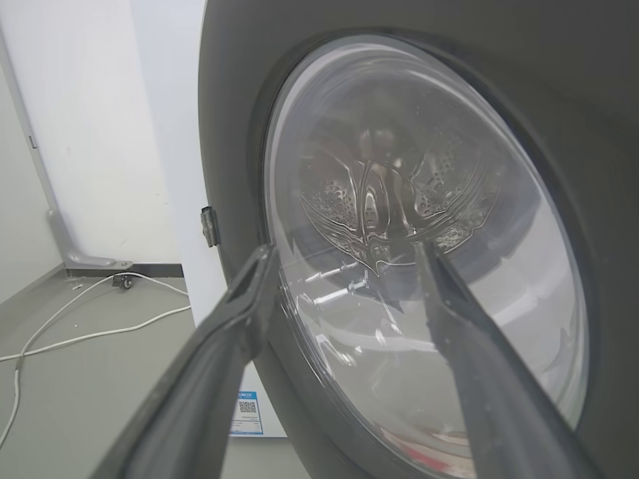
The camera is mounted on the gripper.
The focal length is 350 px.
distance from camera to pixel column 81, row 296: 1154 millimeters
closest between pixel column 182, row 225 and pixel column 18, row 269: pixel column 182, row 225
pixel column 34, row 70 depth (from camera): 966 millimeters
